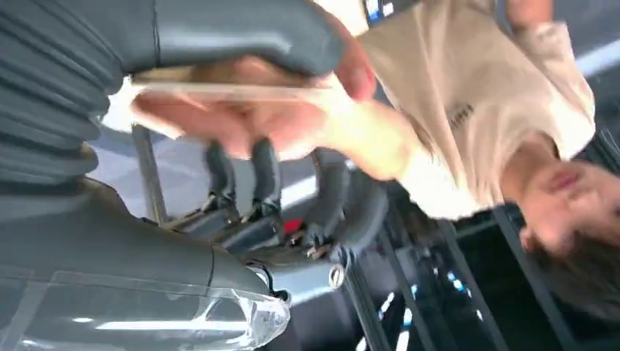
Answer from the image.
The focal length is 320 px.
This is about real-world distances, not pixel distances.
I'd like to know the distance between point column 494, row 134 and point column 559, row 140.
=> around 12.0 centimeters
Quick one: depth of point column 486, row 142?
=> around 59.5 centimeters
Please tell me the depth of point column 501, row 74 as seen from the camera.
=> around 59.5 centimeters
Say the depth of point column 494, row 134.
=> around 59.3 centimeters
Point column 501, row 72: less than 100 centimeters from camera?
=> yes
Depth to point column 464, row 173, please.
=> around 60.3 centimeters
